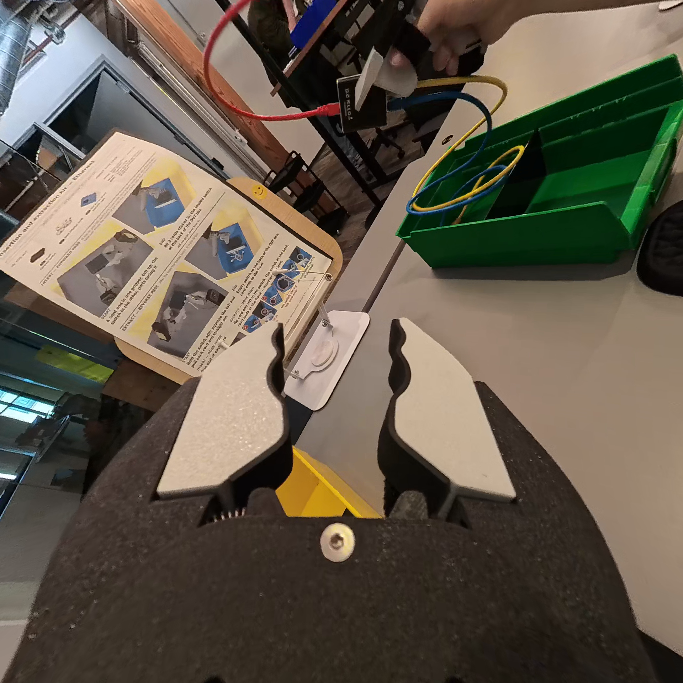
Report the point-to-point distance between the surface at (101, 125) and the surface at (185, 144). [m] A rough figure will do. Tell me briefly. That's roughly 0.98 metres.
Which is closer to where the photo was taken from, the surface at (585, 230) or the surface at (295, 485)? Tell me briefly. The surface at (585, 230) sits closer.
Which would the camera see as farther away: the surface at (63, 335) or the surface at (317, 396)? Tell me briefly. I think the surface at (63, 335).
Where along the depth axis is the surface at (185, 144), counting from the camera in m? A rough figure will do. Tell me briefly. 3.50 metres, roughly.
